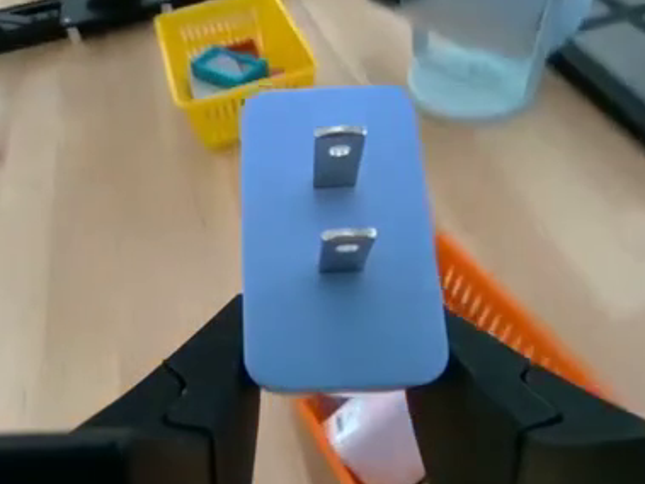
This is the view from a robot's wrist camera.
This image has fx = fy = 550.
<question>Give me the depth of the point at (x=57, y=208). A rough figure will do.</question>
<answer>Depth: 416 mm.</answer>
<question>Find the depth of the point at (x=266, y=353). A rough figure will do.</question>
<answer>The point at (x=266, y=353) sits about 75 mm away.</answer>
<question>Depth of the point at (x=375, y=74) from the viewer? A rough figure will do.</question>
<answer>About 493 mm.</answer>
